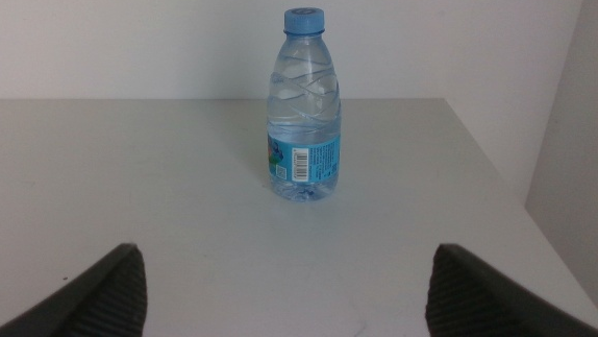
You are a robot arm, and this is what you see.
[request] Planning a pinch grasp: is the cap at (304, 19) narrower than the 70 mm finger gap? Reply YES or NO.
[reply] YES
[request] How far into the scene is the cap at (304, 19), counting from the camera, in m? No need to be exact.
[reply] Estimated at 0.35 m.
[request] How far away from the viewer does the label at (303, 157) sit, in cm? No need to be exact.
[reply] Roughly 38 cm from the viewpoint.
